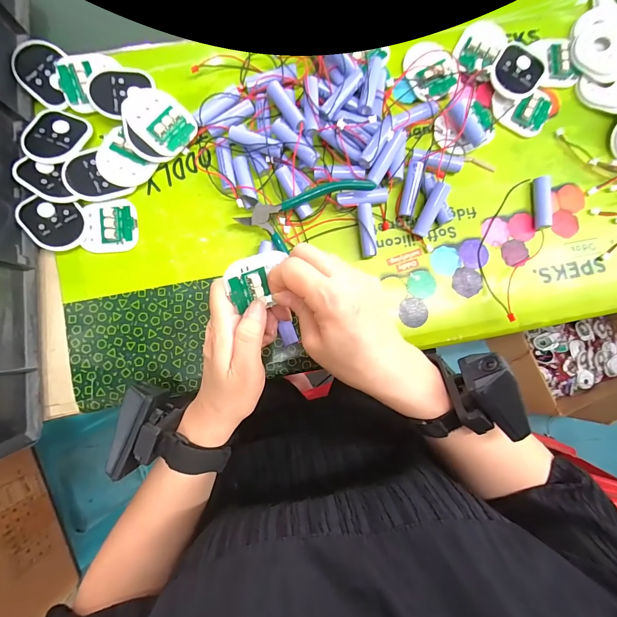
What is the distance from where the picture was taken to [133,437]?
0.829 feet

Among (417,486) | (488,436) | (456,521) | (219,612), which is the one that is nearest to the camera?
(219,612)

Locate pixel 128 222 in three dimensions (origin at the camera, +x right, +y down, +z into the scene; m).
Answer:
(-0.171, -0.081, 0.307)

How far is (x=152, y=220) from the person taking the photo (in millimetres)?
316

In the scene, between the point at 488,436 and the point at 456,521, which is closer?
the point at 456,521

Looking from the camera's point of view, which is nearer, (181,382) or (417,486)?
(417,486)

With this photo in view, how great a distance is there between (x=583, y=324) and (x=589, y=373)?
6.24 inches

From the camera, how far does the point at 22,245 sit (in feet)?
0.981

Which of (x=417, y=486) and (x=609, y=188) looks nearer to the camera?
(x=417, y=486)

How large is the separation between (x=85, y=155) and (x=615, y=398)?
126.0cm

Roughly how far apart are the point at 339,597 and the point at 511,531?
0.110 m

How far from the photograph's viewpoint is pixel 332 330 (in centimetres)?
21.2

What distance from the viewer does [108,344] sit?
0.305 metres

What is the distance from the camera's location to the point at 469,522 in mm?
189

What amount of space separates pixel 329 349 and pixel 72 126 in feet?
1.066

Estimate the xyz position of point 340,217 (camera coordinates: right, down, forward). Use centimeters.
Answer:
(3.2, -9.0, 31.9)

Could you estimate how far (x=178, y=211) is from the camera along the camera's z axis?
1.045ft

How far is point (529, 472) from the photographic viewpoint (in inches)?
10.26

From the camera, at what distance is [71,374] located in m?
0.302

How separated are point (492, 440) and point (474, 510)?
6.8 cm

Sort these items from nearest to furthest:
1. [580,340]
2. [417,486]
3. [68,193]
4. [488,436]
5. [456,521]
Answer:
[456,521] → [417,486] → [488,436] → [68,193] → [580,340]

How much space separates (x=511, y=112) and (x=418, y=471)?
0.351m

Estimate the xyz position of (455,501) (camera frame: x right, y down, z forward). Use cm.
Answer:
(9.2, 12.1, 20.3)
